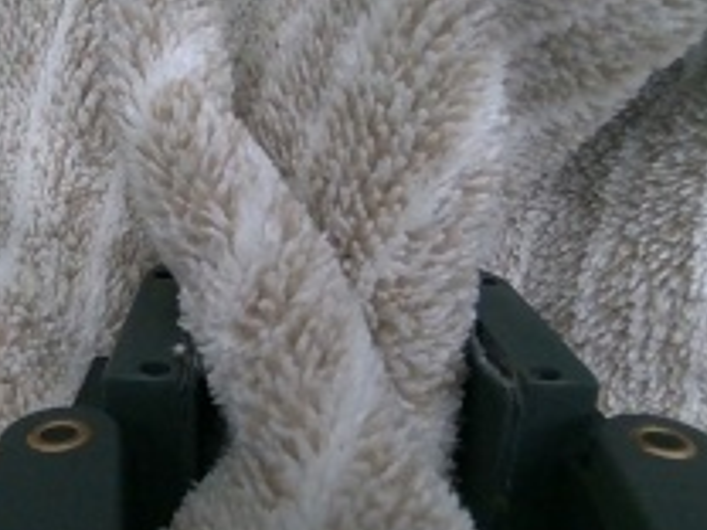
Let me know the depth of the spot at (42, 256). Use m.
0.099 metres, roughly.

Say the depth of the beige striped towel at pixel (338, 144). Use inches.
Around 3.4 inches.

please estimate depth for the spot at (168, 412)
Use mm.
I'd say 72 millimetres.

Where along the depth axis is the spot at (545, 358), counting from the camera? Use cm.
8.1 centimetres.

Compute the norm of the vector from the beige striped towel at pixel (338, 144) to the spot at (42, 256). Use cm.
About 4.5 centimetres, straight-line.

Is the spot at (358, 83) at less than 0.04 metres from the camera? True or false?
False.

